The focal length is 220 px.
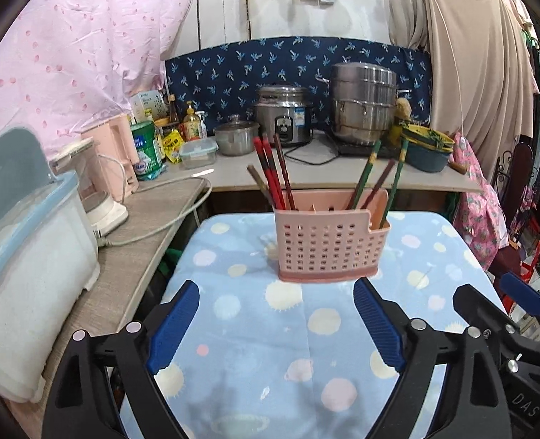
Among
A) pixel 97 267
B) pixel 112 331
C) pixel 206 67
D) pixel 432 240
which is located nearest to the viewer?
pixel 112 331

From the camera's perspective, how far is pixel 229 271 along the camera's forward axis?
1.315 ft

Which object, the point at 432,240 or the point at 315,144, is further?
the point at 315,144

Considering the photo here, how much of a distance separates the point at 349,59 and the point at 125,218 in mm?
1150

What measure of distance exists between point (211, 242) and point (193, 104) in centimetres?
93.3

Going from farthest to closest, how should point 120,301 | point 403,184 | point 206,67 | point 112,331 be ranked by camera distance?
point 206,67 > point 403,184 > point 120,301 > point 112,331

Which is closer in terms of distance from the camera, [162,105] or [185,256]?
[185,256]

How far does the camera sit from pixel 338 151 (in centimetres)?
77.8

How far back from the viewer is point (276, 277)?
38.3 centimetres

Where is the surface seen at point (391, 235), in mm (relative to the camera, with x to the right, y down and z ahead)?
(276, 36, 445)

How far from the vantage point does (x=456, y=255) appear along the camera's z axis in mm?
359

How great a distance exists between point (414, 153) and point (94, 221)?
40.55 inches

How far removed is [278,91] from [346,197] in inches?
24.17

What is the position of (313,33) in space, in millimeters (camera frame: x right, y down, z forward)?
(227, -994, 841)

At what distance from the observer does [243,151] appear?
32.67 inches

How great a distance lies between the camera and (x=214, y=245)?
0.47 metres

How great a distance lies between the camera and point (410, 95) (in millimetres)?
826

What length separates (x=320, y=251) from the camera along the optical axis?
0.33m

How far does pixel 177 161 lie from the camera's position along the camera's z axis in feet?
2.73

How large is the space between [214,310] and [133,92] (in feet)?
3.31

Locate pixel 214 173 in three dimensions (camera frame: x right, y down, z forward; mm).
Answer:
(-188, -155, 709)

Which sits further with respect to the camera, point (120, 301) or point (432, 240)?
point (432, 240)

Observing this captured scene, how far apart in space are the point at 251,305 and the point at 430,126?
47.03 inches
